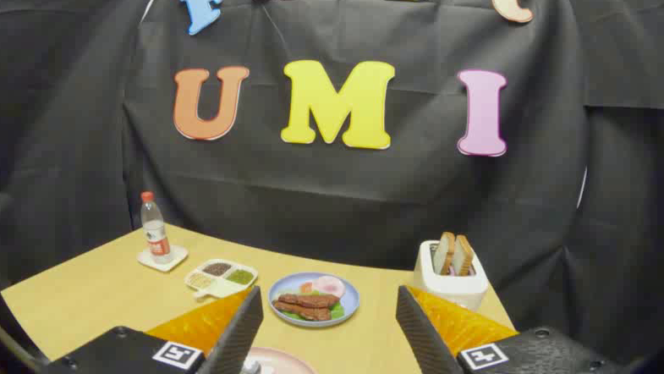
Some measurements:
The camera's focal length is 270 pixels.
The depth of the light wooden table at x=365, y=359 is 0.378m.
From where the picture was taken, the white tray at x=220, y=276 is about 0.581m away.
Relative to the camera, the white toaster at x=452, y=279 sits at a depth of 0.398m.
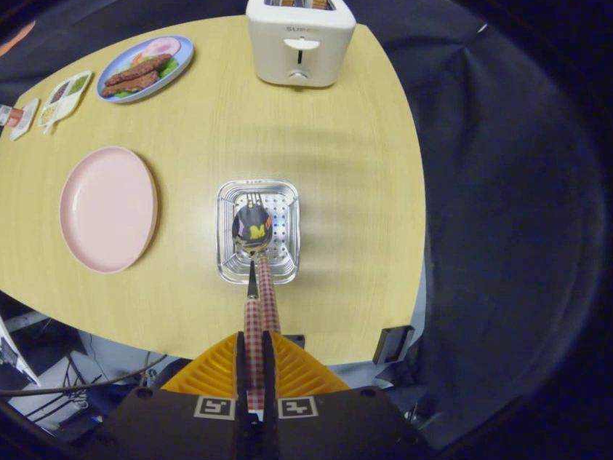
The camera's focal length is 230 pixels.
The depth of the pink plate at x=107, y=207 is 0.256m.
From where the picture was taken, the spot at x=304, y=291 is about 0.307m away.
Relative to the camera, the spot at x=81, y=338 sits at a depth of 0.920m.
